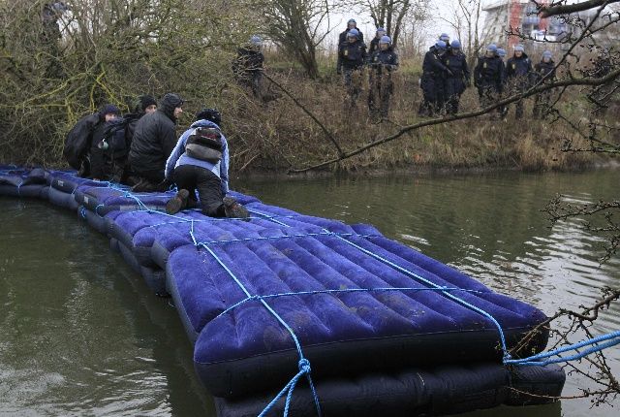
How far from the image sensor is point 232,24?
1444 centimetres

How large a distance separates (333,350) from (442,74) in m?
15.8

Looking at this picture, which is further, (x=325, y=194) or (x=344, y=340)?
(x=325, y=194)

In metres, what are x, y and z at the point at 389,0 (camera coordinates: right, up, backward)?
(2.63, 6.84, -23.05)

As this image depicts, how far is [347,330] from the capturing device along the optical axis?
4.11 meters

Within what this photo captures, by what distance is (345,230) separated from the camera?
6.98 meters

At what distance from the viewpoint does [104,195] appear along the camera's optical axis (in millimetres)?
9375

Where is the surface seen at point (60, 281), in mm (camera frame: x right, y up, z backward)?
(-2541, -745, -7129)

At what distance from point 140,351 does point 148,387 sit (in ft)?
2.20

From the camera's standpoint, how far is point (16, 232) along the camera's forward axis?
31.1 feet

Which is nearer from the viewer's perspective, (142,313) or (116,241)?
(142,313)

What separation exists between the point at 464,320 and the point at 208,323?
1593mm

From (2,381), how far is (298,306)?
210 centimetres

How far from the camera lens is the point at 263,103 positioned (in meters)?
17.2

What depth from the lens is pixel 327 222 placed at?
23.9 feet

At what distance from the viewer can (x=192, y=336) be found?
15.4ft

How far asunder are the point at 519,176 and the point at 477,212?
6649 millimetres

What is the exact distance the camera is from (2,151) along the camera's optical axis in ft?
46.5

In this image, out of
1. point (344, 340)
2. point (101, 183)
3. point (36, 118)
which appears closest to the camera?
point (344, 340)

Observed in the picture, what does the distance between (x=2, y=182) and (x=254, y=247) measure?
7867mm

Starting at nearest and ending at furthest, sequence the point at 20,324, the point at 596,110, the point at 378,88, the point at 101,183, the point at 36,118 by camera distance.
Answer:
the point at 596,110
the point at 20,324
the point at 101,183
the point at 36,118
the point at 378,88

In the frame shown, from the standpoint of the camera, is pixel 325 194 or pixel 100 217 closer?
pixel 100 217

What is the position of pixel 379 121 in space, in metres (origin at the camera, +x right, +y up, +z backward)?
(0.31, 0.39, -3.17)
